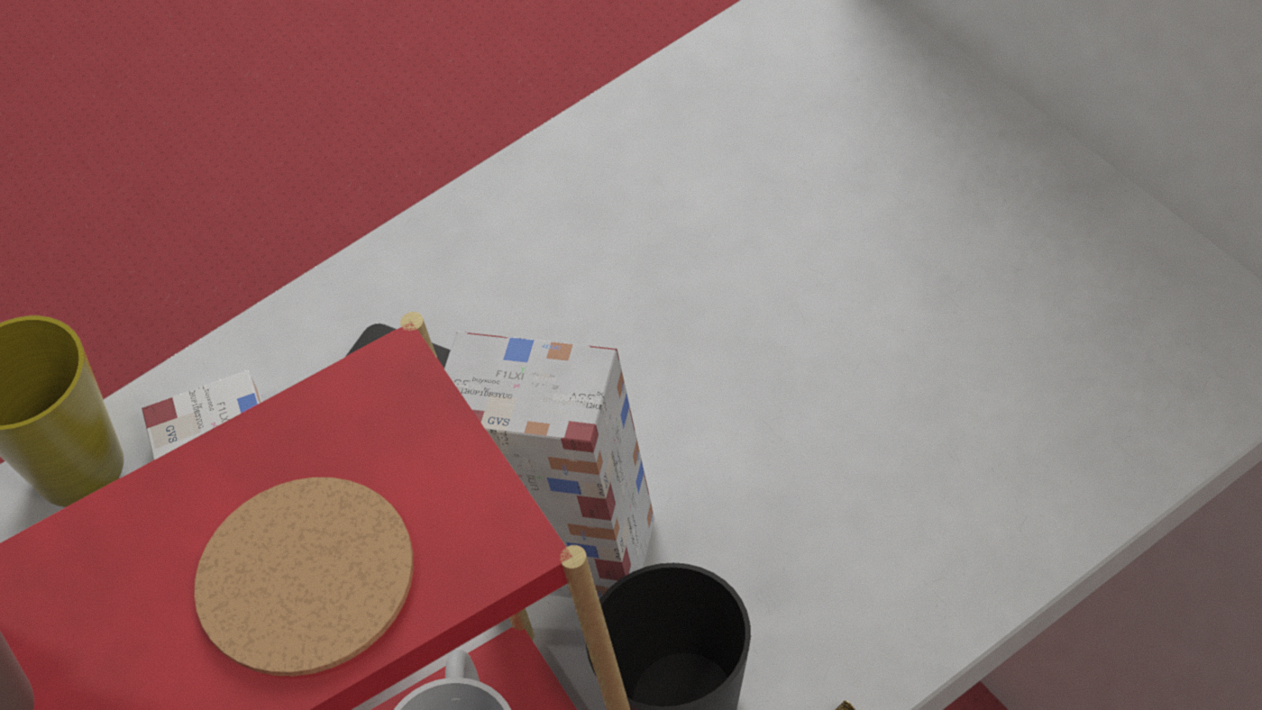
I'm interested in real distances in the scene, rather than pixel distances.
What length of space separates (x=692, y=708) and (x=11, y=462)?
47.5 cm

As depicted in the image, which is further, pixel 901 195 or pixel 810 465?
pixel 901 195

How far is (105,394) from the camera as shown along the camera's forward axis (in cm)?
252.0

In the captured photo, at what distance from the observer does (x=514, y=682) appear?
3.670 feet

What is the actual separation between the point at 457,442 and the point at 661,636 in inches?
12.05

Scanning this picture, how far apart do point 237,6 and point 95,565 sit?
2.212 meters

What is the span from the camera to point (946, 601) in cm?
113.4

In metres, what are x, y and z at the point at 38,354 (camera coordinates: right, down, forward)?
(-0.381, 0.000, 1.228)

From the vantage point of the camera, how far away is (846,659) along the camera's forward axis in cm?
112.0

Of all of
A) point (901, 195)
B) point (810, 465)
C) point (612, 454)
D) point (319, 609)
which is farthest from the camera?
point (901, 195)

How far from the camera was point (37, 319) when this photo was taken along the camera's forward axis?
120.4 centimetres

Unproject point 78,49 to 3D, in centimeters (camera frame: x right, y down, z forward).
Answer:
(-84.3, -46.7, 291.9)

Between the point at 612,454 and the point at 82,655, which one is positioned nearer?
the point at 82,655

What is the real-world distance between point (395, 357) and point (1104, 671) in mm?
1128

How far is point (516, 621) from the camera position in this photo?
44.46 inches

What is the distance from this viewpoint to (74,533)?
853 mm

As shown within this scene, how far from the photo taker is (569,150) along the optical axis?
1.383 m
